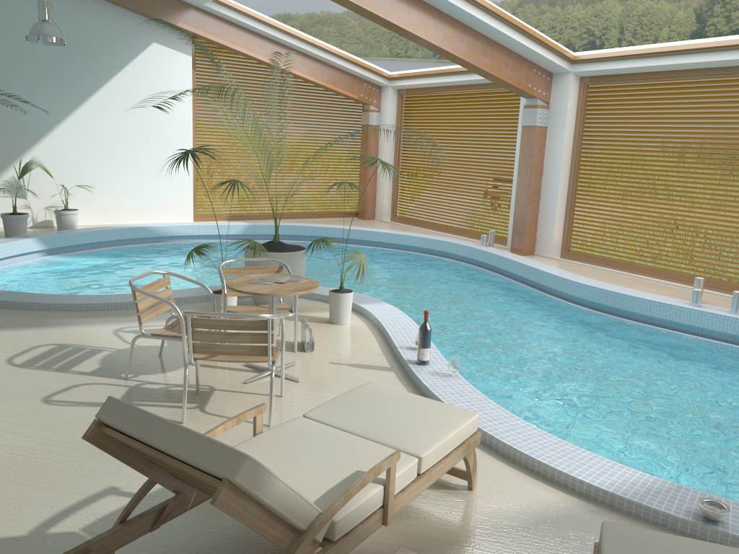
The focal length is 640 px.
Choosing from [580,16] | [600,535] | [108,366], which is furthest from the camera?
[580,16]

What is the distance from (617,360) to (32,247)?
862cm

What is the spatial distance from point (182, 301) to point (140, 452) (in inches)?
186

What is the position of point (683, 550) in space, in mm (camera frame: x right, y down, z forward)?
(1102, 958, 2245)

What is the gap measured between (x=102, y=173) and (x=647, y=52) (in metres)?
9.49

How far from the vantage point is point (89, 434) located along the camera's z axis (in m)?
2.19

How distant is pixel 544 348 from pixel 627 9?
13199mm

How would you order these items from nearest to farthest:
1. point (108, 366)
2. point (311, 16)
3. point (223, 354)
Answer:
point (223, 354) < point (108, 366) < point (311, 16)

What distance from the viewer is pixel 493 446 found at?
12.7 feet

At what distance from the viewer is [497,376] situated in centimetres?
588

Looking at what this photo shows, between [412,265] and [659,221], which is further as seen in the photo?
[412,265]

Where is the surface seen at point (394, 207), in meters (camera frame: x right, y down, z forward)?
(0.58, -1.63, 14.97)

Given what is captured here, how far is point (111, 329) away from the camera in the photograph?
586 cm

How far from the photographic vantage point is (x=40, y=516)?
3.00m

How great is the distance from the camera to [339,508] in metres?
2.29

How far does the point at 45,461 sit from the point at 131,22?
1038 centimetres

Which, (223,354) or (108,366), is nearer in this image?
(223,354)

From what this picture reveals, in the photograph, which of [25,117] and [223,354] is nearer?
[223,354]

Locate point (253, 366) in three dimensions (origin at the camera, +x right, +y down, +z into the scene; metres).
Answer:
(-0.91, 0.70, 5.03)

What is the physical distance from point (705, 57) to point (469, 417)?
7512 millimetres

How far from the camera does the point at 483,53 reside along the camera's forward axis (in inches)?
382

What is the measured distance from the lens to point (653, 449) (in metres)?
4.57

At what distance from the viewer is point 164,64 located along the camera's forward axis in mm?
12232
